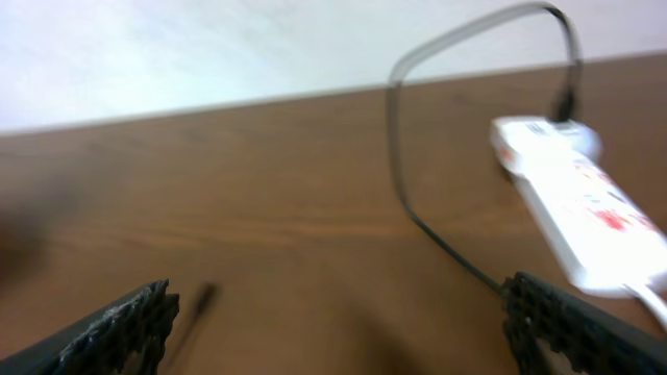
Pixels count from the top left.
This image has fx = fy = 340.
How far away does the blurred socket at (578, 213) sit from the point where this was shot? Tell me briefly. Approximately 25.0 cm.
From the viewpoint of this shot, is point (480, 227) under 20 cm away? No
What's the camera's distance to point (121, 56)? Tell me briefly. I'd say 58.4 cm.
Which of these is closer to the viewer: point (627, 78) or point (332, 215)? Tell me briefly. Point (332, 215) is the nearer one.
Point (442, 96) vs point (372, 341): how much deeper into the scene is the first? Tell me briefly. Roughly 27.4 cm farther from the camera.
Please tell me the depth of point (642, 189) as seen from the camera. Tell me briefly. Point (642, 189) sits about 29.5 cm away.
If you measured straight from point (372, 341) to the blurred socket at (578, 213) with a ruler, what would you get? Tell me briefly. Looks like 18.0 cm.
